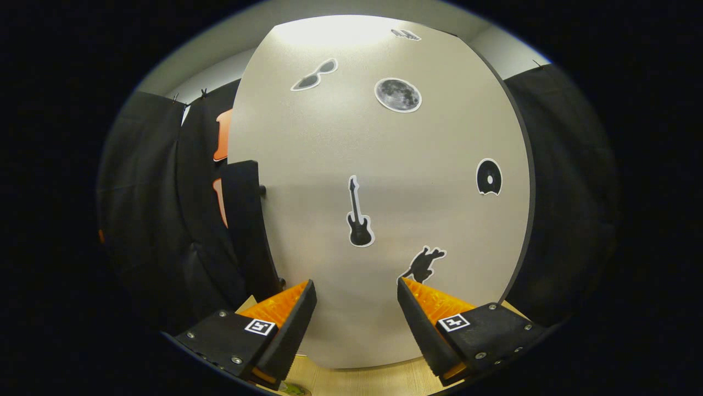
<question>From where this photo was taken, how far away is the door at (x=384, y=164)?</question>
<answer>Its depth is about 14.4 centimetres.</answer>
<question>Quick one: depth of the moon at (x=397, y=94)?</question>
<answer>Close to 13.5 centimetres.</answer>
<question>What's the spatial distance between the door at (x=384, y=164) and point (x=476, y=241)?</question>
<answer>About 14.7 centimetres apart.</answer>
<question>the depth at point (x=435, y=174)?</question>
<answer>The camera is 14.9 centimetres from point (x=435, y=174).</answer>
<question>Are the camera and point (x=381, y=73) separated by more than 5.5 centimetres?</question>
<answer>yes</answer>
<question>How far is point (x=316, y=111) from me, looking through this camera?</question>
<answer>It's 13.4 centimetres away.</answer>
